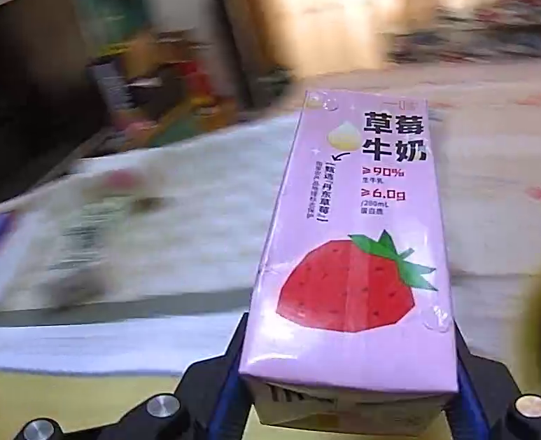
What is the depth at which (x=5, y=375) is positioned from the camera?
29.6 cm

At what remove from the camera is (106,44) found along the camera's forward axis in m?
2.225

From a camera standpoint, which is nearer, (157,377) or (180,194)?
(157,377)

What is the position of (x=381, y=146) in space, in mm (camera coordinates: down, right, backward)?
(-23, 35, -132)

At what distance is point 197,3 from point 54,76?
1028mm

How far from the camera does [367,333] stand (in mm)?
93

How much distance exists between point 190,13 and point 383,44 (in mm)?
1238

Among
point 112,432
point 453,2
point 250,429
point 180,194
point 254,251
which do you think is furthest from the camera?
point 453,2

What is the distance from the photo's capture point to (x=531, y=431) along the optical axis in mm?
61

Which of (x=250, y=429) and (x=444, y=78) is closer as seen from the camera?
(x=250, y=429)

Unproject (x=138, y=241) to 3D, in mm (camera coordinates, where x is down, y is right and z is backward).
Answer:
(20, -126, -396)

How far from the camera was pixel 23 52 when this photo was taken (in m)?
1.587

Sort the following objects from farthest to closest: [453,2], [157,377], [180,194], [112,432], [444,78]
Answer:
[453,2]
[444,78]
[180,194]
[157,377]
[112,432]

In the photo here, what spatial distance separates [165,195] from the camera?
17.87 inches

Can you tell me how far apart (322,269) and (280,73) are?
109.84 inches

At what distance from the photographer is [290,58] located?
110.98 inches

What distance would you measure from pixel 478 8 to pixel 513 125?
50.99 inches

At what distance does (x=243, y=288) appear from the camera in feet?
0.967

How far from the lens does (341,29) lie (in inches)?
102.15

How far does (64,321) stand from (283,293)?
0.299 metres

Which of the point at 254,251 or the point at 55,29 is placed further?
the point at 55,29

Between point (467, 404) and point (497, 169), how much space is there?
50.83 inches

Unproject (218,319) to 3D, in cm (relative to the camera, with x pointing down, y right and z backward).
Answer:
(6.5, -3.6, -27.7)
